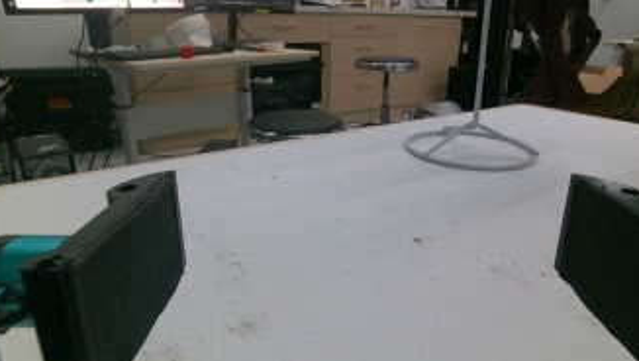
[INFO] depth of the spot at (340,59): 2.5 meters
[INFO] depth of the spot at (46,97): 1.8 meters
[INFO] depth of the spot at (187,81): 1.9 meters
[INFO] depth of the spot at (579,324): 0.2 meters
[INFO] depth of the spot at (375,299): 0.2 meters
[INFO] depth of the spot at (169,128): 1.9 meters
